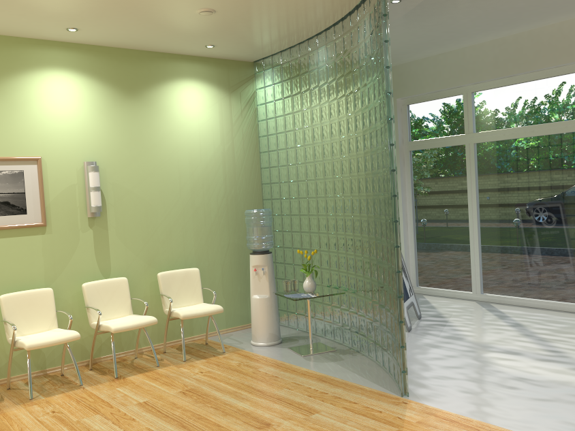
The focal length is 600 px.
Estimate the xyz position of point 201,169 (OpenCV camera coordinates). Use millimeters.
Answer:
(-1016, -544, 7241)

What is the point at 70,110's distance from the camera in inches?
249

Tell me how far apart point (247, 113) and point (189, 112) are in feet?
2.67

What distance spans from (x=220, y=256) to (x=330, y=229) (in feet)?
5.13

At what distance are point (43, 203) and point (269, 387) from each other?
2.93m

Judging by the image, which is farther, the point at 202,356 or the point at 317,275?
the point at 317,275

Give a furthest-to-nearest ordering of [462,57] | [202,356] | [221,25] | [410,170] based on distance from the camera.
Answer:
[410,170]
[462,57]
[202,356]
[221,25]

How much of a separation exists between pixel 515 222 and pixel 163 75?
4.80 meters

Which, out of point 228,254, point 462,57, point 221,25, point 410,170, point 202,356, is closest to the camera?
point 221,25

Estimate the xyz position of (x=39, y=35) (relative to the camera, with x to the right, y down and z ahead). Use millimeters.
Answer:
(-2417, -1759, 5995)

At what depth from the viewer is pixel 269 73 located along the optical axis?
7.44 metres

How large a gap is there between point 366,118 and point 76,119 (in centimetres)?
302

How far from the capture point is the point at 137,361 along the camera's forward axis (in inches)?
252

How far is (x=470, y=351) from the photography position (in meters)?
5.90

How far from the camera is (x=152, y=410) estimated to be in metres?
4.88

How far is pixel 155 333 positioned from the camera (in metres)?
6.87

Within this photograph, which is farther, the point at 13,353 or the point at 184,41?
the point at 184,41

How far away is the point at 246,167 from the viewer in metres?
7.63

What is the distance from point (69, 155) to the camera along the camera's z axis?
6310 millimetres

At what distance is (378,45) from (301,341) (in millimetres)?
3401

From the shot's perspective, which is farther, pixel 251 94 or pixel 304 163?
pixel 251 94

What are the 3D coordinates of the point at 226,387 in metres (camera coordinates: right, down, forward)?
(-0.53, 1.51, 5.31)

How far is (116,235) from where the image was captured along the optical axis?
21.7 ft
